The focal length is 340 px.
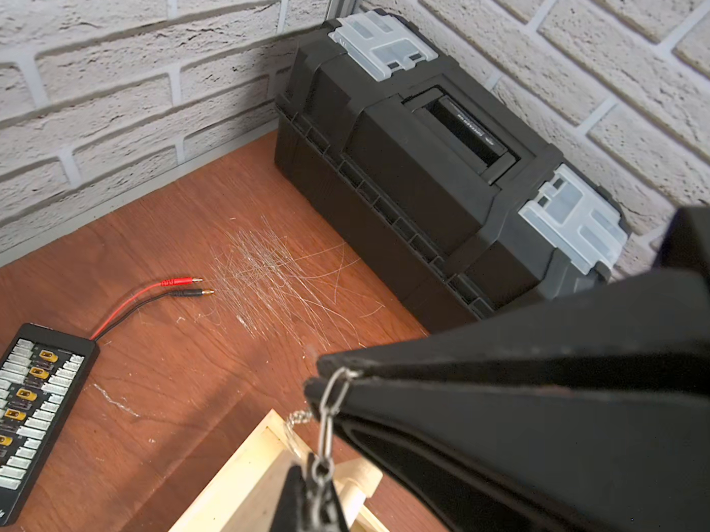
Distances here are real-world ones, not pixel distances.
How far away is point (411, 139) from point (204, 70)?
0.27 m

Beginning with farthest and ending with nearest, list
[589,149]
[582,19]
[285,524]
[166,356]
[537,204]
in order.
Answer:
1. [589,149]
2. [582,19]
3. [537,204]
4. [166,356]
5. [285,524]

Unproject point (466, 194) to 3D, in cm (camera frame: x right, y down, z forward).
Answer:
(10.6, -6.4, 35.6)

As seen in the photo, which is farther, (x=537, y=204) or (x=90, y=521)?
(x=537, y=204)

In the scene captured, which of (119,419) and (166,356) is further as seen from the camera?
(166,356)

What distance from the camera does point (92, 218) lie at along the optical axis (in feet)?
1.28

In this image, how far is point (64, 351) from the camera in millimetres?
285

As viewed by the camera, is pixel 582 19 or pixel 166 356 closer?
pixel 166 356

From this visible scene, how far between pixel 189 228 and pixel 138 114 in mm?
134

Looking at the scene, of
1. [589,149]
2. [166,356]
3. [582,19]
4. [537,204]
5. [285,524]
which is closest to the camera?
[285,524]

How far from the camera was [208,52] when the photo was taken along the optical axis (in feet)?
1.34

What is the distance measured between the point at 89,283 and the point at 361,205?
319 mm

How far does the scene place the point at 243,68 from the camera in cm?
47.1

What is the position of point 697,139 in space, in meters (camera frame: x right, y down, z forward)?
(0.348, -0.121, 0.410)

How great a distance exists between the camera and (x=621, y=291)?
0.07m

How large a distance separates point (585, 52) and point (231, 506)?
1.878 ft

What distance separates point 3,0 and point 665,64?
0.59m

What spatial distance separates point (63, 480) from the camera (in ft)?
0.83

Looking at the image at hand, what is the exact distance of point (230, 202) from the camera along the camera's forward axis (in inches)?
17.94

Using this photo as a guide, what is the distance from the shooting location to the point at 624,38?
40.2cm

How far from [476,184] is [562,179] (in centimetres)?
12.4

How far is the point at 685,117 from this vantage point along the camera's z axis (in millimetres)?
407

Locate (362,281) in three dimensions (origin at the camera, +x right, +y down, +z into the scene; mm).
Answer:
(7, 22, 475)
